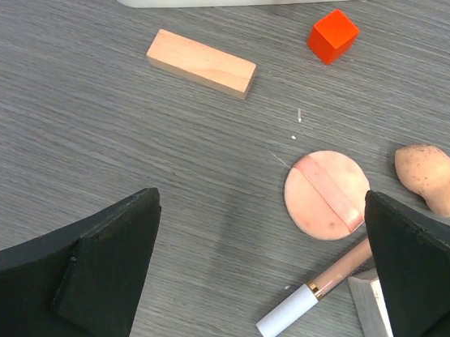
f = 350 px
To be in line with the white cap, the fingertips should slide 2.4 centimetres right.
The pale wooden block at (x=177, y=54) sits 14.6 centimetres from the gripper's fingertips.
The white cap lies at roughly 21.3 centimetres from the camera.
